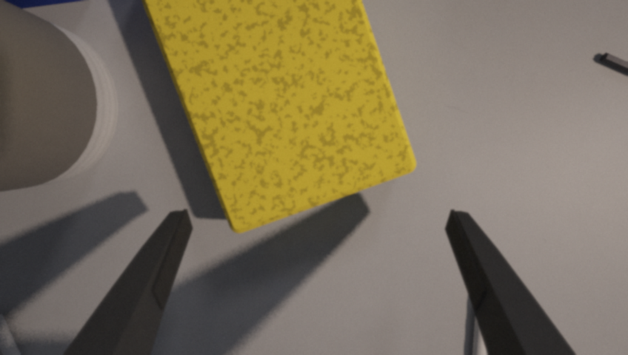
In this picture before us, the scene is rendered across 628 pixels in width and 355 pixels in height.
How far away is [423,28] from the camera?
0.501ft

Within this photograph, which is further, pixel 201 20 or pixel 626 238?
pixel 626 238

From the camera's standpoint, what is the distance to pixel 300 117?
0.132 m

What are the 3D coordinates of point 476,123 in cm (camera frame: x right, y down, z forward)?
(6.9, -2.3, 15.6)

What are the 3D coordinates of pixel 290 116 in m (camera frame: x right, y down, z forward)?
(-0.008, -0.022, 0.132)

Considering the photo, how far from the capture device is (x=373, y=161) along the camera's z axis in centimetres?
13.4

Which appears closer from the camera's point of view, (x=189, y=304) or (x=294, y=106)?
(x=294, y=106)

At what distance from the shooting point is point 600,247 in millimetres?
161

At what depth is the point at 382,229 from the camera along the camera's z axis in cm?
16.1

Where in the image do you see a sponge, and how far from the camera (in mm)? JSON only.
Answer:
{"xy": [282, 101], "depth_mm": 132}

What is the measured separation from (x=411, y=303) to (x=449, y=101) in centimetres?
9.0

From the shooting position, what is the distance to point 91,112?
0.139 m

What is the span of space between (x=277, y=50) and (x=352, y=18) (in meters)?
0.029

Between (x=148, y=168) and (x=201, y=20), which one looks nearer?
(x=201, y=20)

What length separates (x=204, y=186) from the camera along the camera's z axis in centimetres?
15.9

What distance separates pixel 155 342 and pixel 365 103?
0.459 feet

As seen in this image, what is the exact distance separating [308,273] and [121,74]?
0.384ft

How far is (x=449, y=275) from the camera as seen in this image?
0.162 m
